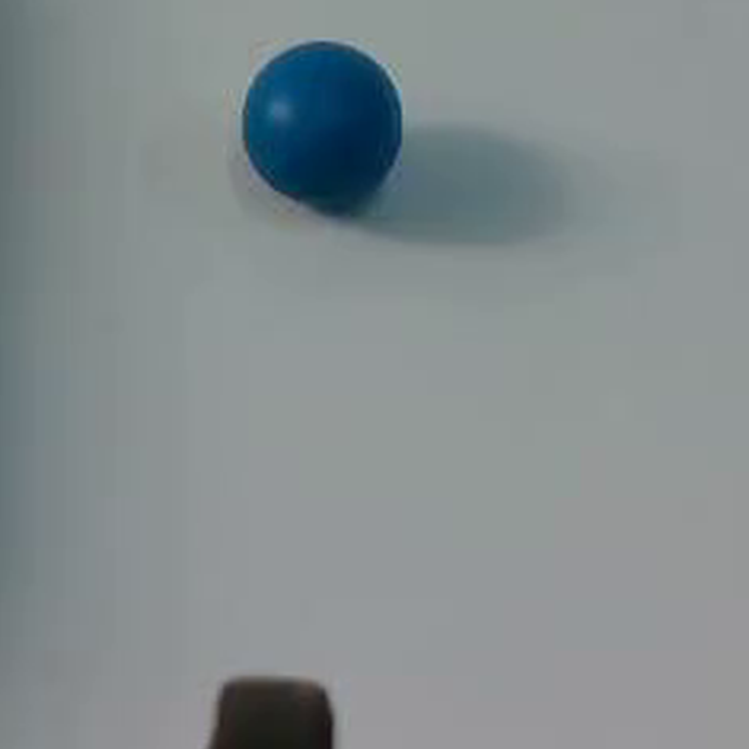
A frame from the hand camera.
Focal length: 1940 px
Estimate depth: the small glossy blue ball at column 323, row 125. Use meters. 0.497 m
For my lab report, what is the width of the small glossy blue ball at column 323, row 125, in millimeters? 43 mm
